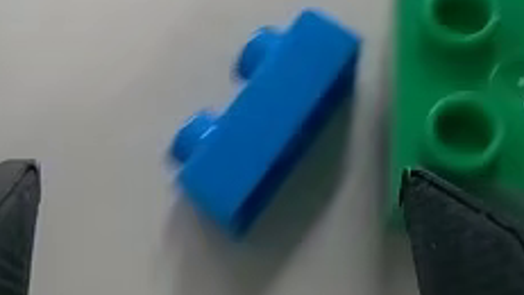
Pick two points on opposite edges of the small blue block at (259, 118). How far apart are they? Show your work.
Physical size: about 3.1 cm
Edges: (194, 205), (333, 20)
Apparent size = sqrt((333 - 194)^2 + (205 - 20)^2) = 231 px
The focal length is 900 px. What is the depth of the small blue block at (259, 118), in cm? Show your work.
Distance = focal length * physical size / apparent size = 900 * 3.1 / 231 = 12.1 cm
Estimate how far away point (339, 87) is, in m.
0.12
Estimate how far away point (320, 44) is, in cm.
11.9
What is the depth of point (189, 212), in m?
0.13
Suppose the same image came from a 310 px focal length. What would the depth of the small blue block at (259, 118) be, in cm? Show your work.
Distance = focal length * physical size / apparent size = 310 * 3.1 / 231 = 4.2 cm
